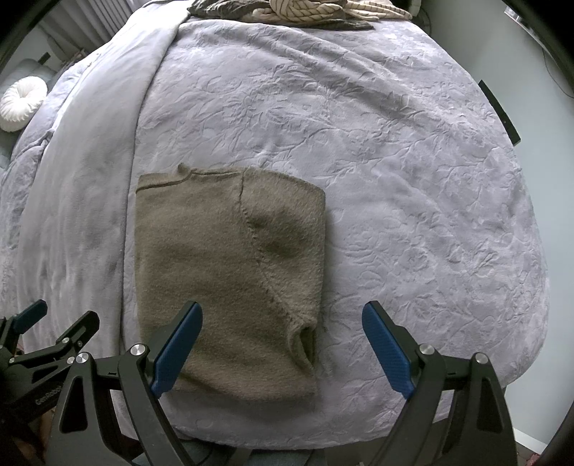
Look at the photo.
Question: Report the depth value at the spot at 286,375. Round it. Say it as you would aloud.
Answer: Eight inches

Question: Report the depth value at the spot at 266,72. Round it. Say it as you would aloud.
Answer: Eleven inches

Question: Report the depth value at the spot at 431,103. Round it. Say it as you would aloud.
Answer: Ten inches

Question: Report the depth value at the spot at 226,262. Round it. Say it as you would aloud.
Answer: Nine inches

